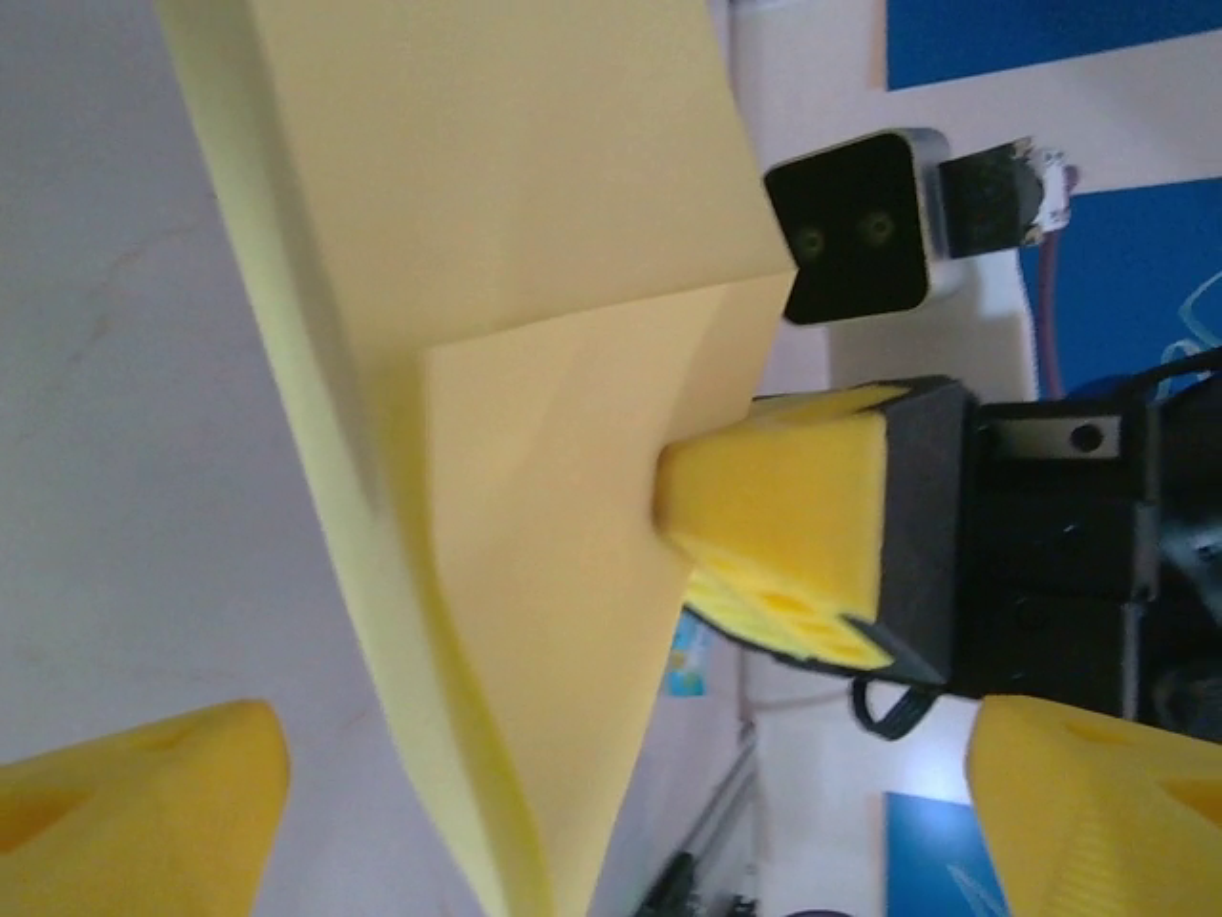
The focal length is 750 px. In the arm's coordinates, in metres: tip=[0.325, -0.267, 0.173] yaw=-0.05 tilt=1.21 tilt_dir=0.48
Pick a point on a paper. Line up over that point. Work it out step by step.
Paper: at (443, 172)
Where the gripper would land: (545, 726)
Offset right in the picture ≈ -0.015 m
Offset up in the picture ≈ 0.069 m
Picture right, in the arm's axes = (cos(yaw), sin(yaw)) = (cos(-0.05), sin(-0.05)) = (0.999, -0.050)
Picture up, in the arm's axes = (-sin(yaw), cos(yaw)) = (0.050, 0.999)
Move = offset right * picture right + offset up * picture up = -0.015 * (0.999, -0.050) + 0.069 * (0.050, 0.999) = (-0.012, 0.070) m
Goal = tip + move = (0.325, -0.267) + (-0.012, 0.070) = (0.313, -0.197) m
Distance to move = sqrt((-0.012)^2 + 0.070^2) = 0.071 m
Lined up to begin with (within 0.02 m)? 0.071 >= 0.02, so no
